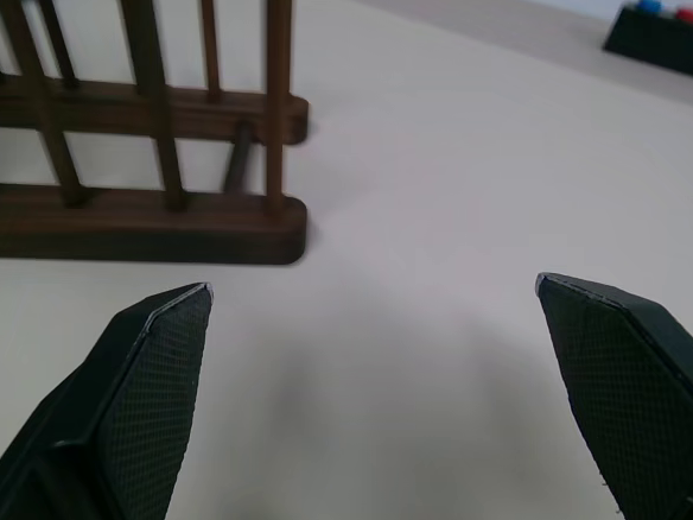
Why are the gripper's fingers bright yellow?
They aren't yellow; they're black.
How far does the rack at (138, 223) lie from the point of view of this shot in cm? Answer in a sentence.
The distance from the camera to the rack at (138, 223) comes out to 17.8 centimetres.
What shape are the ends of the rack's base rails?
The ends of the base rails are rounded.
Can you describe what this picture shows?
A gripper's two open black fingers are over a pale surface, with part of a dark brown slatted rack at the upper left and a black object with blue and red parts at the top right.
